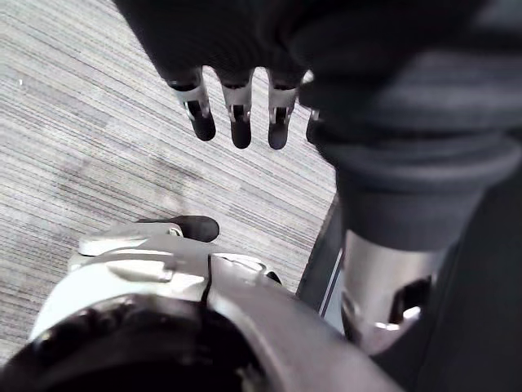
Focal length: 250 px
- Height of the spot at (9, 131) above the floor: 0.000 metres.
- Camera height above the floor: 0.606 metres.
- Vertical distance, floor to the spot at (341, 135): 0.554 metres.
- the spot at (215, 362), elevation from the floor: 0.518 metres.
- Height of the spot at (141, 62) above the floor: 0.000 metres.
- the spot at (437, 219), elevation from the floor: 0.563 metres.
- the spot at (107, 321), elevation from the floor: 0.489 metres.
